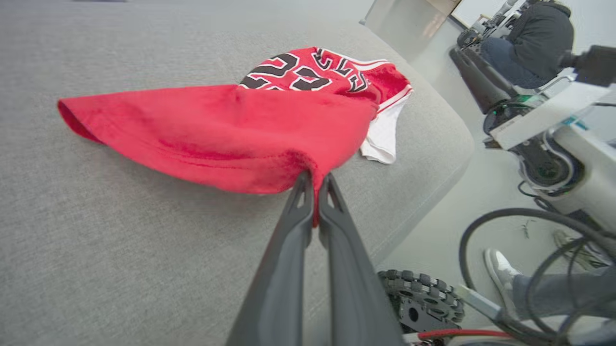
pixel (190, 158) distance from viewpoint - 0.183 m.
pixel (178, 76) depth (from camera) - 0.272 m.
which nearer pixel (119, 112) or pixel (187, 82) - Pixel (119, 112).
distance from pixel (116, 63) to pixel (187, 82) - 0.075 m.
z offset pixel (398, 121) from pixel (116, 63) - 0.172 m.
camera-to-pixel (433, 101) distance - 0.548 m.
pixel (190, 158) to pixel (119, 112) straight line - 0.080 m.
